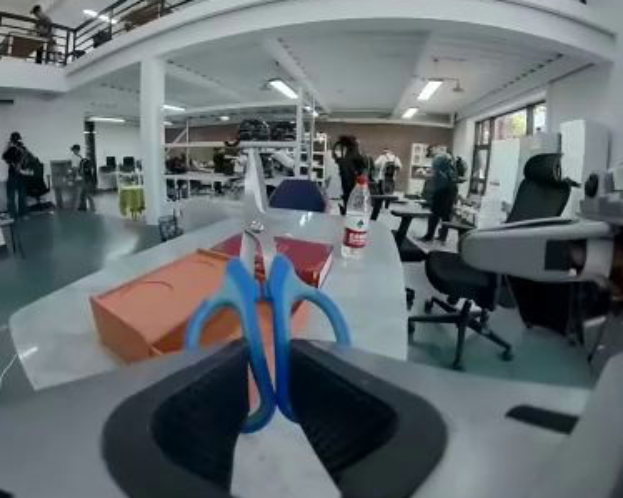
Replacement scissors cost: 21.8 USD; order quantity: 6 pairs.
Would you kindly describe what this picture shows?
The picture shows a gripper holding a pair of scissors with blue handles over a pale table bearing an orange box-like object and a bottle with a red cap, in a spacious workspace with office chairs and several people in the background.
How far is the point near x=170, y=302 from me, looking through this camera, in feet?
around 1.1 feet
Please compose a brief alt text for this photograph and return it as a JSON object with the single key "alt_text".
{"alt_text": "Blue-handled scissors held by a gripper above a pale table in a large indoor workspace, with people in the background."}
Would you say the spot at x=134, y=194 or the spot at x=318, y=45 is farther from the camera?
the spot at x=134, y=194
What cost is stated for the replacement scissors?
The stated cost of the replacement scissors is 21.8 USD.
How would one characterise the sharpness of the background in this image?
Somewhat soft and blurry.
